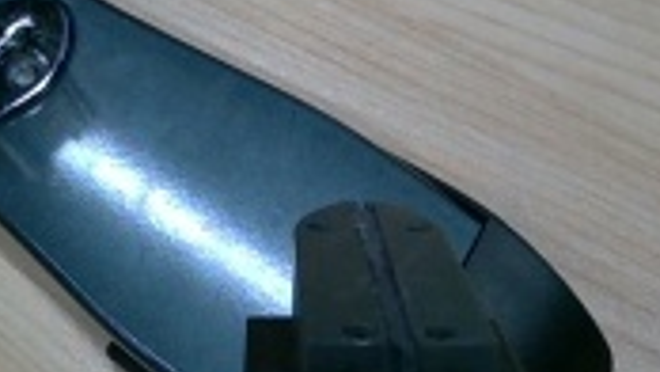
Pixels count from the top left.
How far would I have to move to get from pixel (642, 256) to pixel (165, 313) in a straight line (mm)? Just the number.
75
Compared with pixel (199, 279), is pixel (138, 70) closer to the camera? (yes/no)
No.
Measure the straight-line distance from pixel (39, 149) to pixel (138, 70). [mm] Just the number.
21
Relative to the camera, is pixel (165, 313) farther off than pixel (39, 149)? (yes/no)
No.
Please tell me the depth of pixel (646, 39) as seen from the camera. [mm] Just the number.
149
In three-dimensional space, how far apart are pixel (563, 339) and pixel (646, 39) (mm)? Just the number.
71
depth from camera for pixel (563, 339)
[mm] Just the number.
100
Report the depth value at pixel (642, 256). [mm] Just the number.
130
